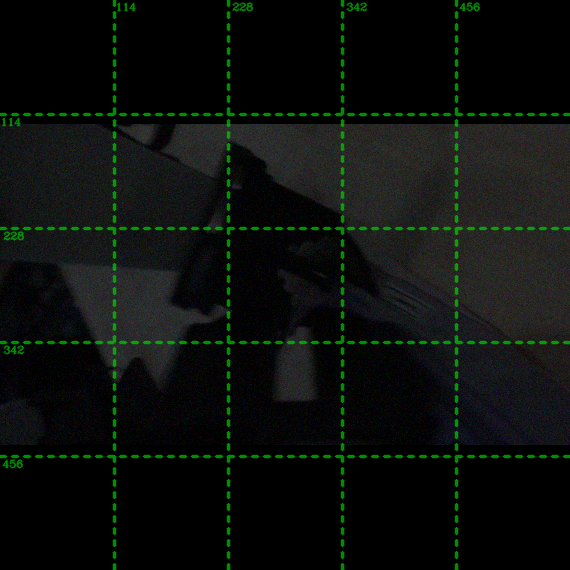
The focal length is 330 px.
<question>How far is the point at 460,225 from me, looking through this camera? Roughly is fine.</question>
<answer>0.26 metres.</answer>
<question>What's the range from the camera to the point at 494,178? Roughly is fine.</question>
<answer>0.25 metres.</answer>
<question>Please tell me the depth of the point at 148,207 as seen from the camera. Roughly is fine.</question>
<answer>0.15 metres.</answer>
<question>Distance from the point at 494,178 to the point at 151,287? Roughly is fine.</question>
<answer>0.44 metres.</answer>
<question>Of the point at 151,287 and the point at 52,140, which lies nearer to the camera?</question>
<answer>The point at 52,140.</answer>
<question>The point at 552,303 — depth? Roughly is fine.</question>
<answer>0.22 metres.</answer>
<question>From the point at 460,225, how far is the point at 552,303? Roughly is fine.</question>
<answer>0.08 metres.</answer>
